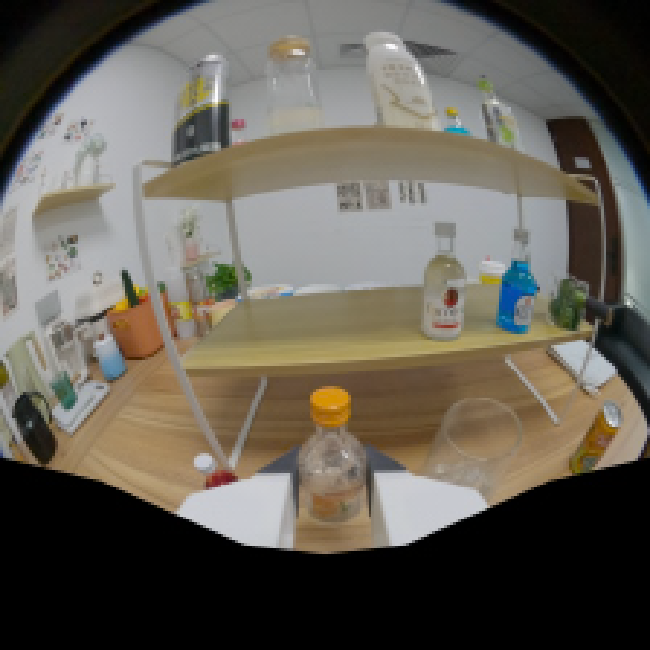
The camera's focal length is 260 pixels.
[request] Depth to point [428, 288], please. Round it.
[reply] It's about 19 centimeters away.
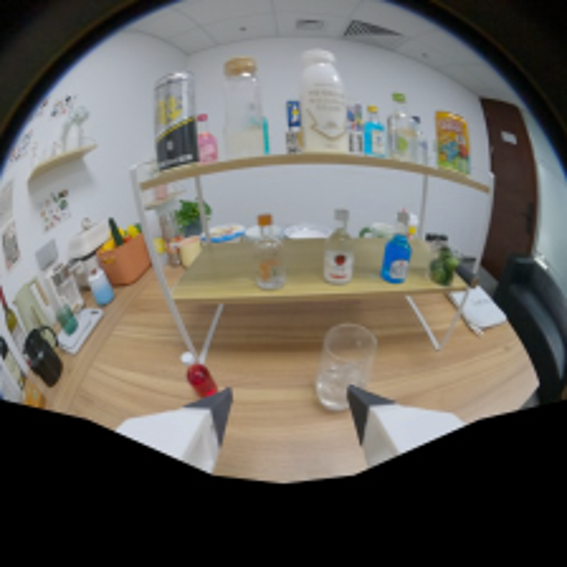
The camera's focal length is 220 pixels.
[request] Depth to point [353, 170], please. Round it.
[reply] It's about 176 centimeters away.
